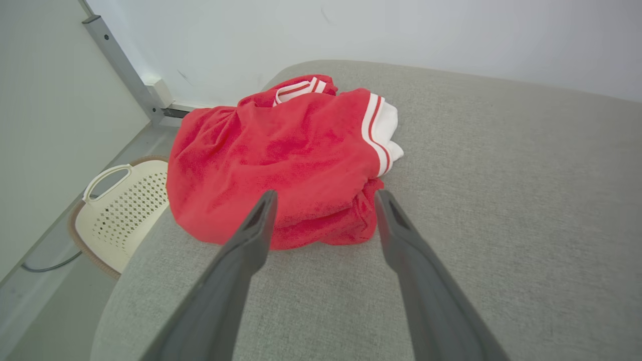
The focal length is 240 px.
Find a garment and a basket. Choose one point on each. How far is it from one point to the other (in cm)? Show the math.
Garment: at (299, 143), depth: about 20.9 cm
Basket: at (112, 219), depth: about 56.8 cm
Gap in the image plane: about 50.5 cm
Depth gap = 56.8 - 20.9 = 35.9 cm
Total distance = sqrt(gap in the image plane^2 + depth gap^2) = sqrt(50.5^2 + 35.9^2) = 62.0 cm
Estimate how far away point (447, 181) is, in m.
0.220
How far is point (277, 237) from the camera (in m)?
0.164
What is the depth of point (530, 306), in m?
0.159
